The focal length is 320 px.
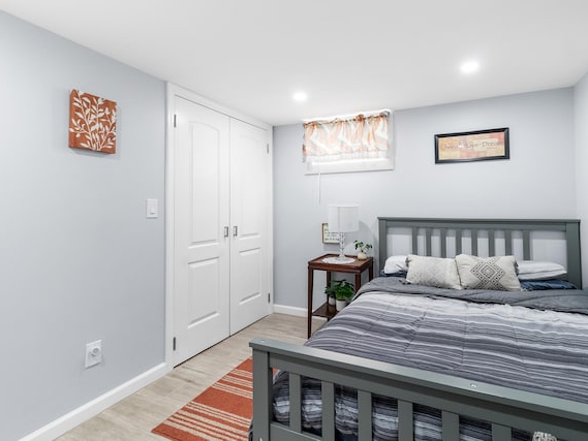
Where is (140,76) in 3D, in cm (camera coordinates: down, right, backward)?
(-104, -111, -237)

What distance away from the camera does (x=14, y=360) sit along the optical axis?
172 centimetres

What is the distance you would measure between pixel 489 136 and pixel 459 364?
7.82ft

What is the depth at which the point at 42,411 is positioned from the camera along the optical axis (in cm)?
182

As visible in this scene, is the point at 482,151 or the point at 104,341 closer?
the point at 104,341

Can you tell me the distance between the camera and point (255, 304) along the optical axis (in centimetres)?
369

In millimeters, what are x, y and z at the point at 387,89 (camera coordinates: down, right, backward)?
(-1107, 787, -2693)

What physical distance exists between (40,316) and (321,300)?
8.44ft

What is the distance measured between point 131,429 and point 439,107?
351 cm

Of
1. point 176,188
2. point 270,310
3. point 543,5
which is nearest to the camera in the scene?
point 543,5

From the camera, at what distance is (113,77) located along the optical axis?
86.5 inches

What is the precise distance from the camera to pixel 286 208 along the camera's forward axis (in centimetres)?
388

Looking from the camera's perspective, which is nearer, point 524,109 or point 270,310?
point 524,109

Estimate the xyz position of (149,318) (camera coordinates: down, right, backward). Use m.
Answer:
(0.74, -1.08, -2.45)

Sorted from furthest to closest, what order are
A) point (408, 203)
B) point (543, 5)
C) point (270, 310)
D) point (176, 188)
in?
1. point (270, 310)
2. point (408, 203)
3. point (176, 188)
4. point (543, 5)

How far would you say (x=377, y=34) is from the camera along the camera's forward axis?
6.08 ft

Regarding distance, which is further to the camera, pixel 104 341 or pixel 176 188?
pixel 176 188

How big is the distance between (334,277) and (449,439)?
2.67 metres

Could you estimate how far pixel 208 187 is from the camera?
2985mm

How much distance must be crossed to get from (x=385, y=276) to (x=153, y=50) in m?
2.48

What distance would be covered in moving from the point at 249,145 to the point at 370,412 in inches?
117

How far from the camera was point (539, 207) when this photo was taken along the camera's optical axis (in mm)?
2723

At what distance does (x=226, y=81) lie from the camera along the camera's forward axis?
8.38 feet
